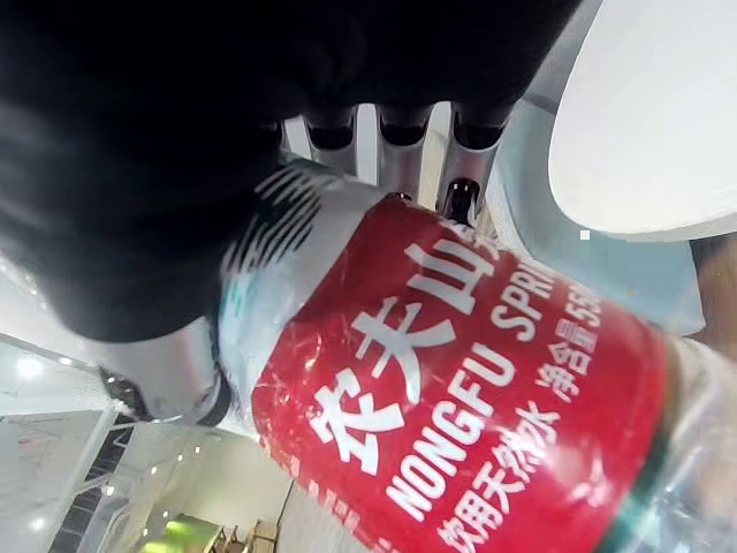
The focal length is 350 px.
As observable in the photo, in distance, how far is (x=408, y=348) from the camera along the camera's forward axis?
0.065m

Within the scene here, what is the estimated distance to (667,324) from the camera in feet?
1.861

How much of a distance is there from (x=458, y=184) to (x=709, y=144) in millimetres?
233

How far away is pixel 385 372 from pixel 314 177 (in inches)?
1.89

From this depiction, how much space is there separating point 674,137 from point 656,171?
0.026m

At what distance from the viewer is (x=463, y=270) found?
0.072 metres

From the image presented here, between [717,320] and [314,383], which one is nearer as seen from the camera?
[314,383]

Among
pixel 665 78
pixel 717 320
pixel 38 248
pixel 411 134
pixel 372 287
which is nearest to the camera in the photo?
pixel 38 248

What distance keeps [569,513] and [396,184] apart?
0.349 feet

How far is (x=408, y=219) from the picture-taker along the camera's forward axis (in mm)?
78

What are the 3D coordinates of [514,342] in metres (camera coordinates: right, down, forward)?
(0.029, 0.010, 0.064)

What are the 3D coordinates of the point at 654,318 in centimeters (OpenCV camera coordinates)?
(48.2, 5.1, 56.6)

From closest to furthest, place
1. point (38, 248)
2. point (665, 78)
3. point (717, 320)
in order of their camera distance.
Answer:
point (38, 248)
point (665, 78)
point (717, 320)

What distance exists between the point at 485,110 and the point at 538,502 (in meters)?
0.080

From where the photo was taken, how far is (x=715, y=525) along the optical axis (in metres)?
0.051

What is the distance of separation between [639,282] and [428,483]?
70.8cm

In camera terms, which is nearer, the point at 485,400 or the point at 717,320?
the point at 485,400

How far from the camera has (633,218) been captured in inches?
10.89

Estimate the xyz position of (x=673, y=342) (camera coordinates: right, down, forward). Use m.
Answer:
(0.061, 0.011, 0.067)

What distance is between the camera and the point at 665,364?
0.062 meters

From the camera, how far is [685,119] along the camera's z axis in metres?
0.253

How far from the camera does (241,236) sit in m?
0.074
